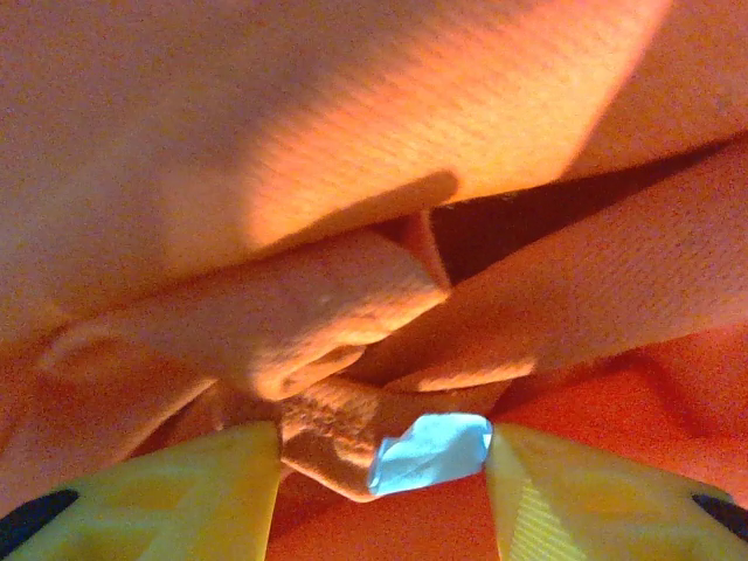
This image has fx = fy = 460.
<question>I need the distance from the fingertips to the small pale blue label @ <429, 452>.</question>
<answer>Something like 1.0 cm.</answer>
